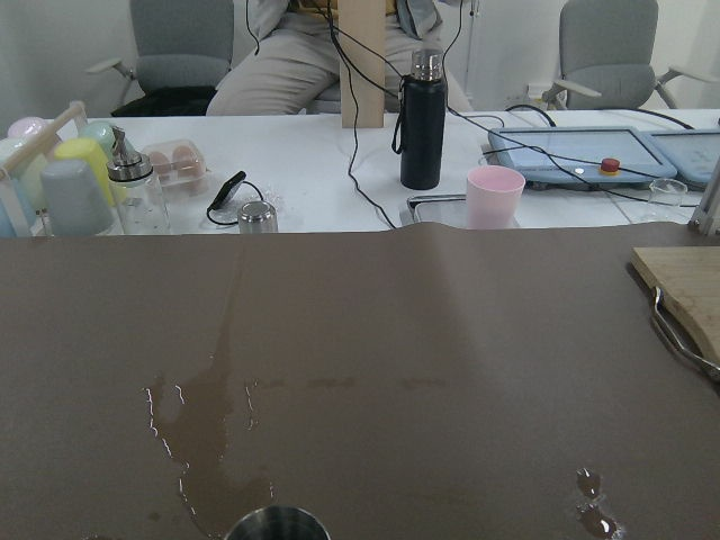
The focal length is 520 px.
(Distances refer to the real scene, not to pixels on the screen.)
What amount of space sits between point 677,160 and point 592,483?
0.797m

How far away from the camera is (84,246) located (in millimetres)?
597

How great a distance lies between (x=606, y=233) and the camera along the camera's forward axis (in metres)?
0.611

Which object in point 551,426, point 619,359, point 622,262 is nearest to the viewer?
point 551,426

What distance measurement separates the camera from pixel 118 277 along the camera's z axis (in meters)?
0.550

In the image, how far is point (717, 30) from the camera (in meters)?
2.322

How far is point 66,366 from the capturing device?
17.71 inches

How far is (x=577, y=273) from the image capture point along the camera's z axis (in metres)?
0.550

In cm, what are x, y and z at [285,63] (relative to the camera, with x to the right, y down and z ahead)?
(-19.6, -54.2, 135.5)

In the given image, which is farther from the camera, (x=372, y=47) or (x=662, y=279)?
(x=372, y=47)

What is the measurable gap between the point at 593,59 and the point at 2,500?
2144 millimetres

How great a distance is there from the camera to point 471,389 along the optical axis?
0.427 metres

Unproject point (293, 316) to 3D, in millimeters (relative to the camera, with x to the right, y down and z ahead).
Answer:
(-65, 42, 500)

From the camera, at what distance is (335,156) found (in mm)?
1033

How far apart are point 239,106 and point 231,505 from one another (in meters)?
1.136

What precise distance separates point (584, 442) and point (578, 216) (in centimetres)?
54.0

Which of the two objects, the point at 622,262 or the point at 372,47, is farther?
the point at 372,47

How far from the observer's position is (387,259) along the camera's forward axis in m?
0.573

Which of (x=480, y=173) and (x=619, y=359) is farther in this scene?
(x=480, y=173)

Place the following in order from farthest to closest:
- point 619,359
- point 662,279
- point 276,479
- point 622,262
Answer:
1. point 622,262
2. point 662,279
3. point 619,359
4. point 276,479

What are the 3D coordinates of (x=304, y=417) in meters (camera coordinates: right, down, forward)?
(-0.044, 0.112, 0.405)

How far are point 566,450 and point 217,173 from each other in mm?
790

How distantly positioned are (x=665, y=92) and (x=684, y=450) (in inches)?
81.33
